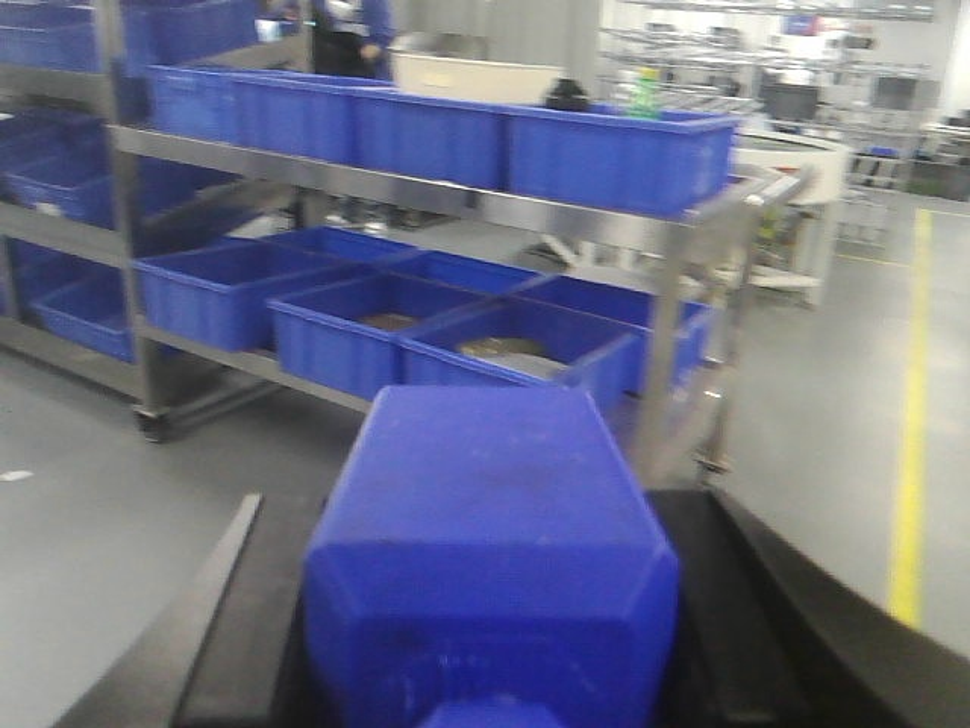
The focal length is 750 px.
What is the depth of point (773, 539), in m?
0.107
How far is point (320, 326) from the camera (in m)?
1.739
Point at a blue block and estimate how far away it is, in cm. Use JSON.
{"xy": [493, 561], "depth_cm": 7.9}
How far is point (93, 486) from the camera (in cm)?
210.3
